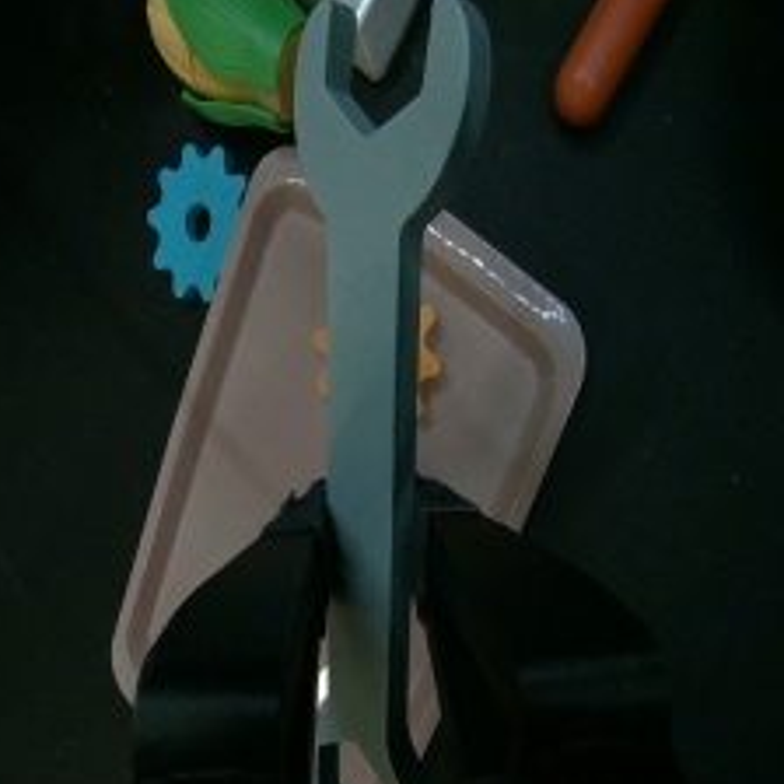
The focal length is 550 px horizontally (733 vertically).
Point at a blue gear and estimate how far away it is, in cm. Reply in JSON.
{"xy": [201, 211], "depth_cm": 24.7}
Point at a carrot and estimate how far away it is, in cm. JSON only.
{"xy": [614, 43], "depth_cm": 18.1}
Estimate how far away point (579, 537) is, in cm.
20.1
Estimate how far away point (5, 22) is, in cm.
28.2
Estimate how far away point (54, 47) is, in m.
0.27
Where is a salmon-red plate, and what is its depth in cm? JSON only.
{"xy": [257, 463], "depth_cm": 24.1}
